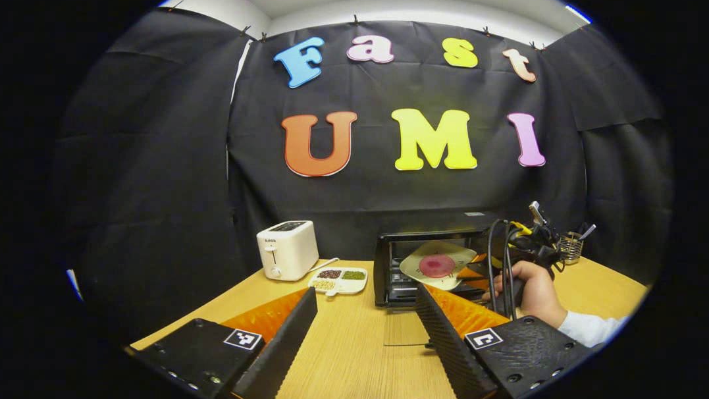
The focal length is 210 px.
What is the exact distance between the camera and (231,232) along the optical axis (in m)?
0.788

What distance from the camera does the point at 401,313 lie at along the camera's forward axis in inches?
14.15

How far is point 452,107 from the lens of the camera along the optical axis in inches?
27.47

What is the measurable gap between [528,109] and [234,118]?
133.5cm

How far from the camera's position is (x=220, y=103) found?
705 mm

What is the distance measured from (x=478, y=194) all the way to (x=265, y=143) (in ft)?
2.828

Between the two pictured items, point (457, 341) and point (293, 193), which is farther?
point (293, 193)

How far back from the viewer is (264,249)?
1.681 ft

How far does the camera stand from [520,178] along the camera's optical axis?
0.645 m

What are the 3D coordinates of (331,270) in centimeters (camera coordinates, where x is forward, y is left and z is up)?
(56.5, 6.7, -22.7)

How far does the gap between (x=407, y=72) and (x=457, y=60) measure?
27.1 cm

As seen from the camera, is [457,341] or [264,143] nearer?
[457,341]

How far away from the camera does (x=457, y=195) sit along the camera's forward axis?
0.695 metres

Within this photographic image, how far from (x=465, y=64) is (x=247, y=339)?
44.07 inches

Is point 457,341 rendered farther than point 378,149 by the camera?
No

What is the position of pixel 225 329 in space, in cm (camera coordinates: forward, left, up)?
(6.7, 6.3, -7.0)

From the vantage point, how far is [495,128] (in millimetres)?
666

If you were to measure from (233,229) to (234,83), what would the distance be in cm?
78.1

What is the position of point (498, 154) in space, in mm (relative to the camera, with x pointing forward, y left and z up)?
(664, -555, 201)

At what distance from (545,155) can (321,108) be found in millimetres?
991

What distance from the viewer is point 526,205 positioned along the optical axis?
2.110ft
